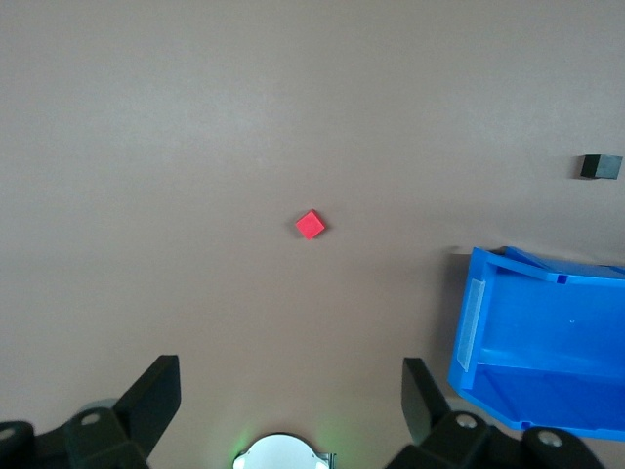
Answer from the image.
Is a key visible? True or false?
false

Any red cube in view? True or false?
true

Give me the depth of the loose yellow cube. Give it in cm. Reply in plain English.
I can't see the loose yellow cube here.

